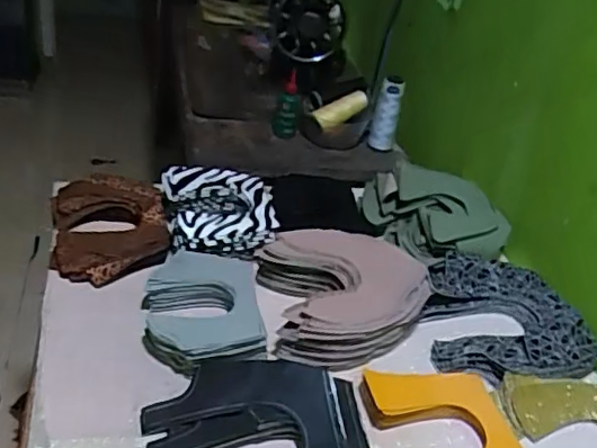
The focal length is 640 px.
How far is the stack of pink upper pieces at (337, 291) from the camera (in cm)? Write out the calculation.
Opposite edges: (256, 282), (430, 282)
True span ~ 19.9 cm
Span in pixels = 430 - 256 = 174 px
Depth = focal length * true span / span in pixels = 640 * 19.9 / 174 = 73.2 cm
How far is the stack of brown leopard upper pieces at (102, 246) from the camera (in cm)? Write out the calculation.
Opposite edges: (53, 228), (168, 228)
True span ~ 14.3 cm
Span in pixels = 168 - 53 = 115 px
Depth = focal length * true span / span in pixels = 640 * 14.3 / 115 = 79.6 cm
